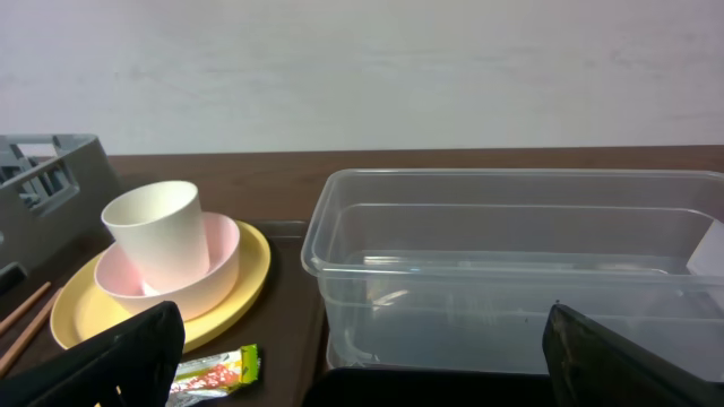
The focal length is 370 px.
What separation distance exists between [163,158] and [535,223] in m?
0.591

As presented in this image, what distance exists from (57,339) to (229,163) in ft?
1.188

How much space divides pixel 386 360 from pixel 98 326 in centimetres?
24.2

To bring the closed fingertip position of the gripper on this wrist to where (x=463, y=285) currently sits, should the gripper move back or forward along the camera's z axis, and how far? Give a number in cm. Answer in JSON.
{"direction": "forward", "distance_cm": 14.8}

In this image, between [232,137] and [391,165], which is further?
[232,137]

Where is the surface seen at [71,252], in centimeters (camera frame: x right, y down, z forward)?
(-31.5, 5.6, 39.9)

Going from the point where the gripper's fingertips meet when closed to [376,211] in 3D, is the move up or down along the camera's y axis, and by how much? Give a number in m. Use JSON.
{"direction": "up", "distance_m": 0.025}

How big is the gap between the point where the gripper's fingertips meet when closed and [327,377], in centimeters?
13.9

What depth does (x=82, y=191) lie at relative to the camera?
0.420 metres

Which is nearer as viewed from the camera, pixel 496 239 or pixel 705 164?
pixel 496 239

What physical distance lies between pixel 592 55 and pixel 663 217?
265mm

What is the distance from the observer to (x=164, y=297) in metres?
0.278

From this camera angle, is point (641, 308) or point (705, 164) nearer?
point (641, 308)

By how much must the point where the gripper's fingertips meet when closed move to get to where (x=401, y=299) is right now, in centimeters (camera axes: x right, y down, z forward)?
(3.0, 3.4, 16.5)

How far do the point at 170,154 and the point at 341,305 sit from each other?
518 mm

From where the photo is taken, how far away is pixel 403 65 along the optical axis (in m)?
0.526

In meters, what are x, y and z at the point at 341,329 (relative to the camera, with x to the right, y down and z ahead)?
(-0.014, 0.098, 0.281)

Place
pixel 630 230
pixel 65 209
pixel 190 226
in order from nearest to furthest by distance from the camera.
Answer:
pixel 190 226 → pixel 630 230 → pixel 65 209

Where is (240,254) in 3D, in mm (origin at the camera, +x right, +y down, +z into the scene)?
(-119, 53, 370)

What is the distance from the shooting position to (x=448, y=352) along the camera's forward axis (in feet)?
0.909

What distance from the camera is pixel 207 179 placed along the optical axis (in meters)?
0.554

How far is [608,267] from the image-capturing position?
1.160 ft

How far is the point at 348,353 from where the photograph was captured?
27.6 cm

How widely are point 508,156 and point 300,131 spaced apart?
12.86 inches

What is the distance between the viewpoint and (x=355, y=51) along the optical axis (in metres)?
0.523

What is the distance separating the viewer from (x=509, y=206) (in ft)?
1.158

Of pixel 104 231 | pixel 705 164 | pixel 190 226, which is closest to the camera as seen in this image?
pixel 190 226
